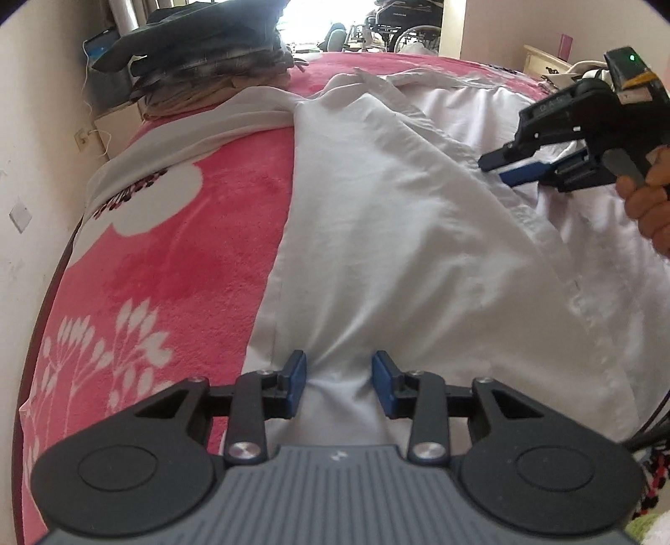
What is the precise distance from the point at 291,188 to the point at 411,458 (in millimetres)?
217

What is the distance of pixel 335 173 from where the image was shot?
0.240m

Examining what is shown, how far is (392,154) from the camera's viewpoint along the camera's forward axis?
25.3cm

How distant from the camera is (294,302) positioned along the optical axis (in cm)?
17.0

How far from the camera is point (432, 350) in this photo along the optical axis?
0.490ft

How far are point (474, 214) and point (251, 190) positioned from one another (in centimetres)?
17.0

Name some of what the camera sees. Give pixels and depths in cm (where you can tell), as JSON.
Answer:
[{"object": "pink floral blanket", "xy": [176, 260], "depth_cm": 19.3}, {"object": "beige wall", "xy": [29, 125]}, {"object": "white button-up shirt", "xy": [398, 234], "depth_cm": 19.5}, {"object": "wheelchair", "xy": [411, 21]}]

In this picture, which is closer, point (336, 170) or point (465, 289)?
point (465, 289)

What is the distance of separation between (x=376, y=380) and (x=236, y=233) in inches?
5.44

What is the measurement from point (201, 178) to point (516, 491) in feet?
0.966

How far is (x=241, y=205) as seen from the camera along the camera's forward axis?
0.224 m

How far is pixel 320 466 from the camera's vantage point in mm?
55

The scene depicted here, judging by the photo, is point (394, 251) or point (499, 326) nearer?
point (499, 326)

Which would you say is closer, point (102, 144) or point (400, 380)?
point (400, 380)

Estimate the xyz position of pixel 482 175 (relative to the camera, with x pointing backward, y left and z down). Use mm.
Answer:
(-240, -128, -96)

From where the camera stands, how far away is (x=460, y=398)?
0.291 feet

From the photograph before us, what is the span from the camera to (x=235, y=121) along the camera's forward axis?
29.2cm

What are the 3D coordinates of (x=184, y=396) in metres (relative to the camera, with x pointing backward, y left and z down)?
(-0.083, 0.046, 0.034)
